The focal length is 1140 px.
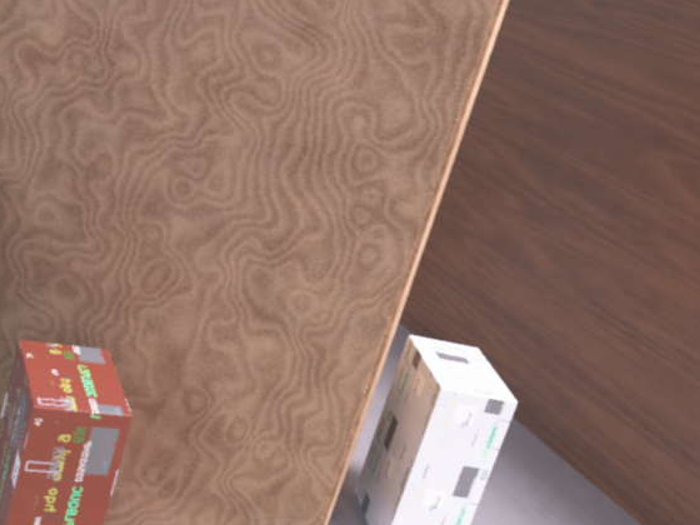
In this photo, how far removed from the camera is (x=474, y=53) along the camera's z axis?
0.716 metres

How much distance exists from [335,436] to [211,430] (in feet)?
0.297

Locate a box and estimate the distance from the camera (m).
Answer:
(51,464), 0.699 m

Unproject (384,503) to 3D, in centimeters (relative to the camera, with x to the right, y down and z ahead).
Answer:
(2.9, 20.7, 98.2)

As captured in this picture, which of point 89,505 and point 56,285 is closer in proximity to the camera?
point 89,505

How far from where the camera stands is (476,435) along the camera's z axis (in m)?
0.942

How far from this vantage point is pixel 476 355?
1.009 metres

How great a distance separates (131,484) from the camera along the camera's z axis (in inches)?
33.00

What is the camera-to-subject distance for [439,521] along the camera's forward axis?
96.6cm

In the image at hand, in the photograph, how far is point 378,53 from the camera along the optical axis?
72.5cm

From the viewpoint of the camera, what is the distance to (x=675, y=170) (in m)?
1.169

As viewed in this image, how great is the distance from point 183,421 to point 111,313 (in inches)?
3.71

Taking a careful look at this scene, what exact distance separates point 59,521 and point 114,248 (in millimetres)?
191

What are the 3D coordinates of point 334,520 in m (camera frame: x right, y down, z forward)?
(-0.014, 0.226, 0.998)

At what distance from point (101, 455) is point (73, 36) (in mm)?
278

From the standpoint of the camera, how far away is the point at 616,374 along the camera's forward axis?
121.3cm
